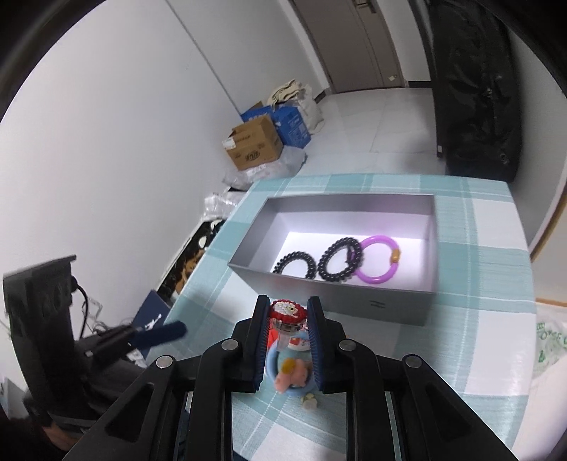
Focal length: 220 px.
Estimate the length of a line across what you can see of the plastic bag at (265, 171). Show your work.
True span ≈ 45.4 cm
Edge pixels: (233, 187), (305, 153)
Span in the image = √((305 - 233)² + (187 - 153)²) = 80 px
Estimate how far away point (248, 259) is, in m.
0.23
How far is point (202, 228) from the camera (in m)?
1.11
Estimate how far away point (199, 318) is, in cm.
25.7
